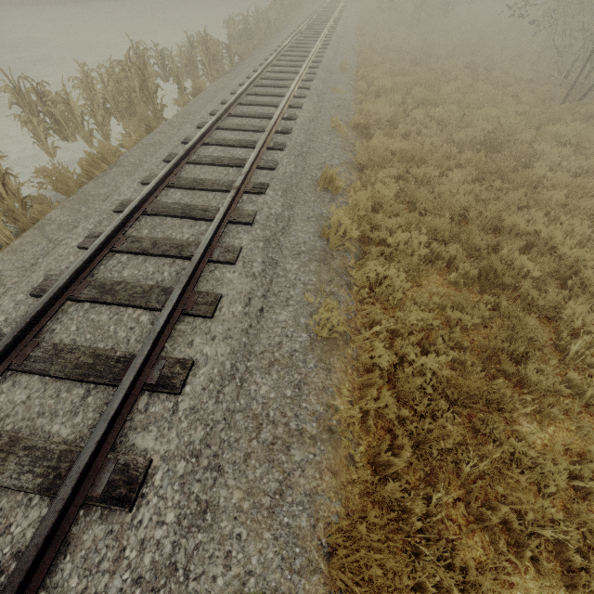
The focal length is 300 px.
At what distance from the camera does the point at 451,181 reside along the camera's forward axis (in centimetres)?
660

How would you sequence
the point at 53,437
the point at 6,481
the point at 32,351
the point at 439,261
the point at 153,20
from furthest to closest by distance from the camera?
1. the point at 153,20
2. the point at 439,261
3. the point at 32,351
4. the point at 53,437
5. the point at 6,481

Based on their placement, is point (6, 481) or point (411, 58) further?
point (411, 58)

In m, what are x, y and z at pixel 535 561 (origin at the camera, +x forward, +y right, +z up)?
(2.71, 2.18, -2.42)

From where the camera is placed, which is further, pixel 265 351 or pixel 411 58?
pixel 411 58

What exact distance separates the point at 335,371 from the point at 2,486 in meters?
3.18

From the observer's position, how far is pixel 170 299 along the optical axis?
362 cm

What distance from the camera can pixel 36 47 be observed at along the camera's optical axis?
18.6 meters

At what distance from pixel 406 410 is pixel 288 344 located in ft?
5.12

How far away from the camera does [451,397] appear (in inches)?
139

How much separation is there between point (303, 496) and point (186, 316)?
7.79ft

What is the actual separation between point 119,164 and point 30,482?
21.5ft

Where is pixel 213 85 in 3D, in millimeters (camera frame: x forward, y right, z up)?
(11000, -3111, 7820)

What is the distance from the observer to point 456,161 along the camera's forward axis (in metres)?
7.68

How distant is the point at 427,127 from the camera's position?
31.0ft

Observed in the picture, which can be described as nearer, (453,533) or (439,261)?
(453,533)

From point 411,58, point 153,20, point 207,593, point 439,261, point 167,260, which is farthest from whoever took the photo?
point 153,20

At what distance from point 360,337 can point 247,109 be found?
812cm

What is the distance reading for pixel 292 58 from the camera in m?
13.0

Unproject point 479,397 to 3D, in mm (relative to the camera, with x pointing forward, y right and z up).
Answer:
(3289, 2020, -1115)

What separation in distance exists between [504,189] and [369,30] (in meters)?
19.2

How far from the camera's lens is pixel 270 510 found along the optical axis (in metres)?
2.56

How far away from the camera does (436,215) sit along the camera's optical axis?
5.71 m
